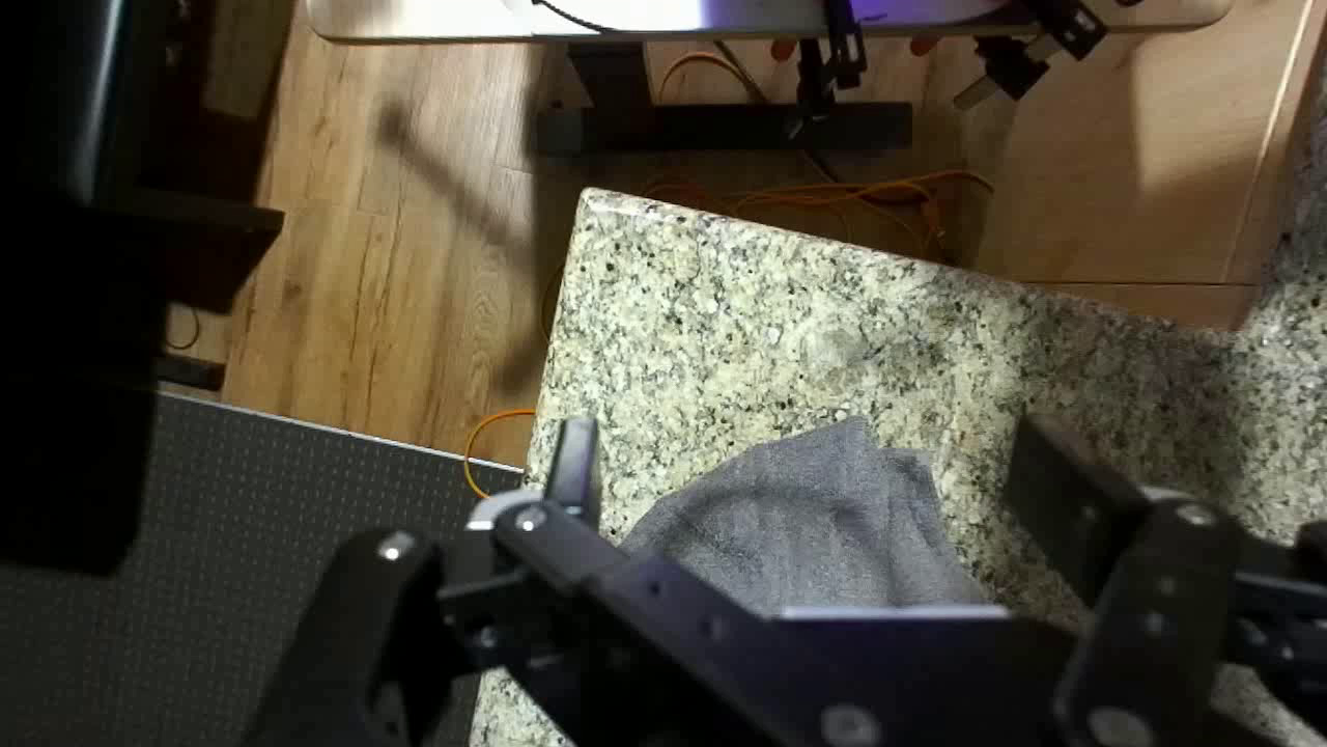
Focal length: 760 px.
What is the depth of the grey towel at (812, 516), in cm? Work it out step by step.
Actual size ~ 25.5 cm
Opposite edges: (634, 526), (939, 510)
Size in pixels = sqrt((939 - 634)**2 + (526 - 510)**2) = 305 px
Distance = focal length * actual size / size in pixels = 760 * 25.5 / 305 = 63.5 cm
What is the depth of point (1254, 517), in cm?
63.5
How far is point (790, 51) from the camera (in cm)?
141.0
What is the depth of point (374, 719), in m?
0.078
